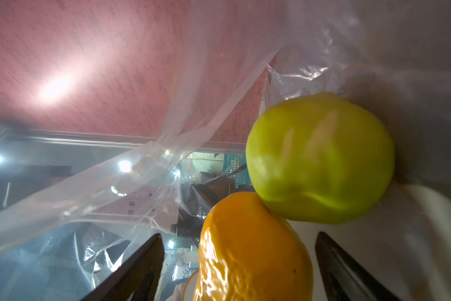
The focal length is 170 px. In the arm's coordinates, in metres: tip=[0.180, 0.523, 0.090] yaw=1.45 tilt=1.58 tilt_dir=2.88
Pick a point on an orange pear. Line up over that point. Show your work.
Orange pear: pixel (250, 247)
Going straight down, the gripper lands at: (365, 255)
Error right in the image ≈ 0.011 m (measured parallel to the ground, though from here the point appears left of the landing spot)
Error up in the image ≈ -0.012 m (measured parallel to the ground, though from here the point appears above the landing spot)
Image right, in the arm's axes = (cos(yaw), sin(yaw)) = (cos(1.45), sin(1.45)) = (0.121, 0.993)
Image up, in the arm's axes = (-sin(yaw), cos(yaw)) = (-0.993, 0.121)
Move = error right · image right + error up · image up = 0.011 · (0.121, 0.993) + (-0.012) · (-0.993, 0.121) = (0.013, 0.009) m
Target = tip + move = (0.180, 0.523) + (0.013, 0.009) = (0.193, 0.532) m
Length of the move = √(0.013² + 0.009²) = 0.016 m
Lined up before the move (within 0.02 m)? 0.016 < 0.02, so yes
